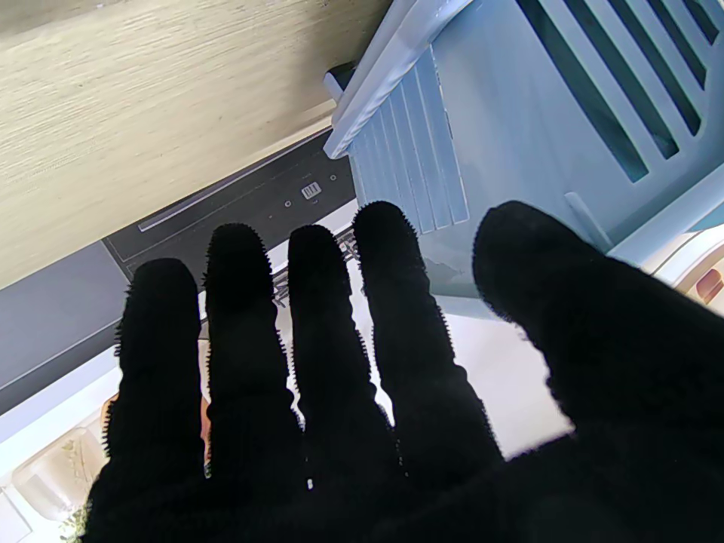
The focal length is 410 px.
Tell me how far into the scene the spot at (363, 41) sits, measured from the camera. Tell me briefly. The spot at (363, 41) sits 0.349 m from the camera.
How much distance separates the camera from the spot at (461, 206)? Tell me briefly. Along the camera's viewing axis, the spot at (461, 206) is 0.221 m out.
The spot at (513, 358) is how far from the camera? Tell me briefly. The depth of the spot at (513, 358) is 0.684 m.
